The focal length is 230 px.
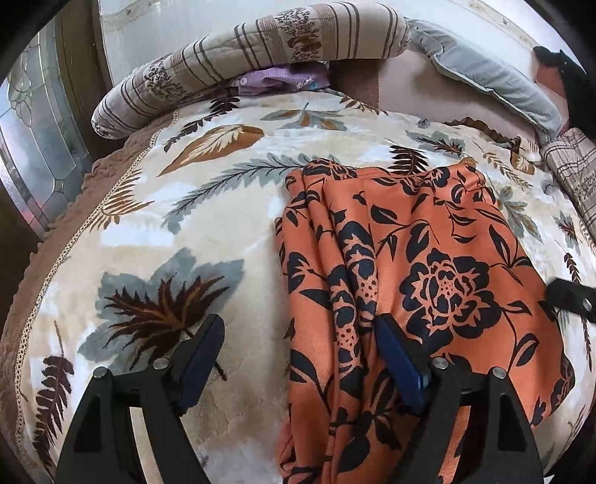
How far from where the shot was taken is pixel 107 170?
0.31 meters

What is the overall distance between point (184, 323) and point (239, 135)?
29.0 cm

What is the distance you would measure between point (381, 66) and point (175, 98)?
0.48 metres

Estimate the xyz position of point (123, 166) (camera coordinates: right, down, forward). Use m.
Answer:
(-0.319, -0.146, 0.316)

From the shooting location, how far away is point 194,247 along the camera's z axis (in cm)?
19.1

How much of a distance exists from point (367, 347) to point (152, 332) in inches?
5.59

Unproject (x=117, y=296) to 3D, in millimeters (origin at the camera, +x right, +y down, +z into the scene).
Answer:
(-161, 46, 154)

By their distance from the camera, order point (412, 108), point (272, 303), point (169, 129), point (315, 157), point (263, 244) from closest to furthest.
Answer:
point (272, 303)
point (263, 244)
point (315, 157)
point (169, 129)
point (412, 108)

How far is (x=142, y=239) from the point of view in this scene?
0.662 ft

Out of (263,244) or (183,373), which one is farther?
(263,244)

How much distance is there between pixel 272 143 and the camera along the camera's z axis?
1.030 feet

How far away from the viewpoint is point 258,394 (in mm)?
113

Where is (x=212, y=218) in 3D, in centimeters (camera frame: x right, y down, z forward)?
(-8.5, -2.4, 21.6)

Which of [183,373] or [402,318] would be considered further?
[402,318]

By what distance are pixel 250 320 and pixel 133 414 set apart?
11.6 cm

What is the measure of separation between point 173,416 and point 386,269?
0.12 meters

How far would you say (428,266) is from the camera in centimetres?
12.3

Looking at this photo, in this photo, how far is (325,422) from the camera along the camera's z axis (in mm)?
82

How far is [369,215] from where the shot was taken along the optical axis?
0.16 metres

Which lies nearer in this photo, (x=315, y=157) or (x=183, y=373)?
(x=183, y=373)

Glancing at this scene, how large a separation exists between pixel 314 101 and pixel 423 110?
0.28 meters

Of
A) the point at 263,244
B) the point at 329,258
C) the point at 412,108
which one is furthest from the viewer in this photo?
the point at 412,108

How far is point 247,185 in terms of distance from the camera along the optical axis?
248 mm
